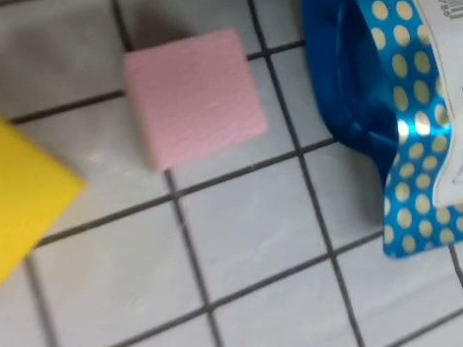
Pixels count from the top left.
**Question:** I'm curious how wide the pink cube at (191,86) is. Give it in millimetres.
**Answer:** 37

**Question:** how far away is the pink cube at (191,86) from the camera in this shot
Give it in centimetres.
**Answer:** 18.2

